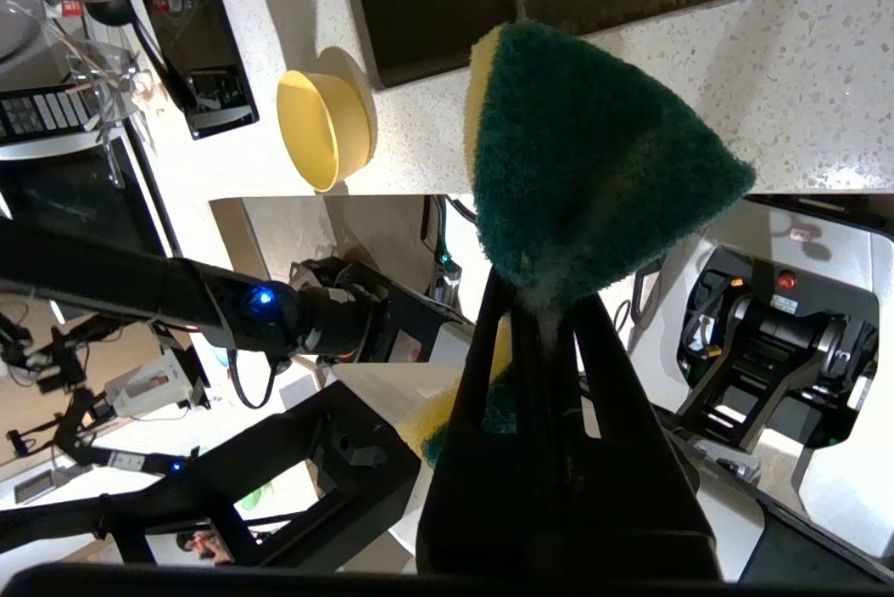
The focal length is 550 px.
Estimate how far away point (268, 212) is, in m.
3.116
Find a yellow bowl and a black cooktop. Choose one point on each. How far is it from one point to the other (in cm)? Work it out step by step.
Yellow bowl: pixel (315, 145), depth ≈ 58.8 cm
Black cooktop: pixel (421, 22), depth ≈ 55.2 cm
Offset in the image plane ≈ 16.5 cm
Depth offset = 58.8 - 55.2 = 3.6 cm
Total distance = sqrt(offset in the image plane^2 + depth offset^2) = sqrt(16.5^2 + 3.6^2) = 16.9 cm
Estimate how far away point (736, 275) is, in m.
1.004
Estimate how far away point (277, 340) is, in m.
0.592
